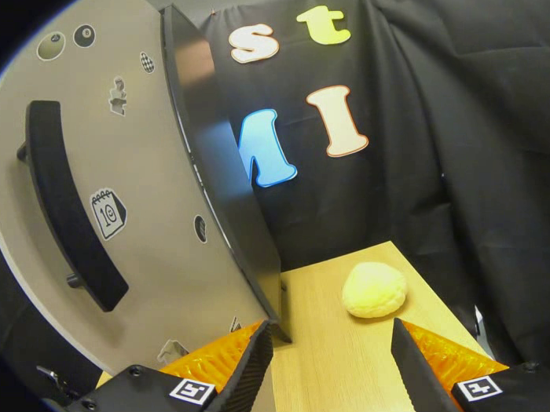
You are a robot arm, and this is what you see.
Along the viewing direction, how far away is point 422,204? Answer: Roughly 798 mm
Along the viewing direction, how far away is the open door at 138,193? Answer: Roughly 223 mm
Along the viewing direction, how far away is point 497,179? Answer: Roughly 486 mm
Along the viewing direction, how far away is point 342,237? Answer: Roughly 911 mm
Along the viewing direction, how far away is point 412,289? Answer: Roughly 556 mm
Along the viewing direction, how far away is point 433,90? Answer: Roughly 600 mm
